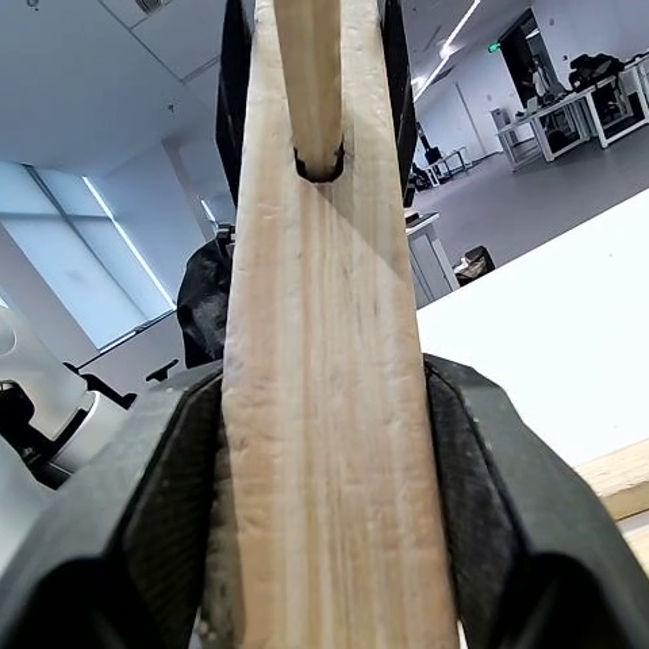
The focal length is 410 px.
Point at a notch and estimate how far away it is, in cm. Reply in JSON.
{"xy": [310, 164], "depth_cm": 9.4}
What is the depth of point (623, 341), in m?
0.385
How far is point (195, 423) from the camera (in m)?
0.070
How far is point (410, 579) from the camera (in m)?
0.069
